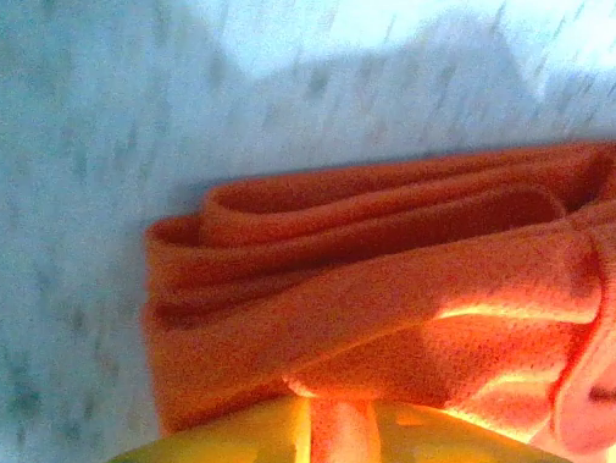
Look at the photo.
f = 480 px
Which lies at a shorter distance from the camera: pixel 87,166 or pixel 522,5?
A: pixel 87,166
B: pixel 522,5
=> A
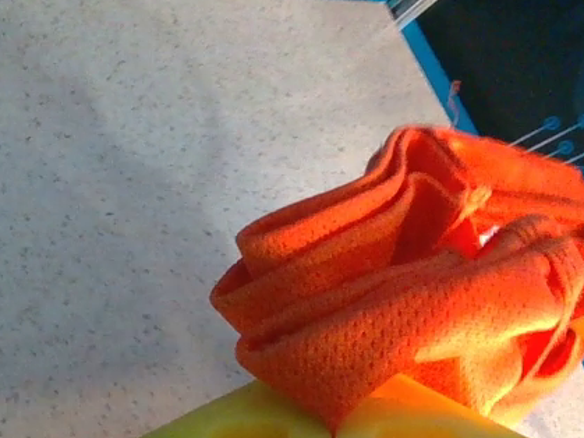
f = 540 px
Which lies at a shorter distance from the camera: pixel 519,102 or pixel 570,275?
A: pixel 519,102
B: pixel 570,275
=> B
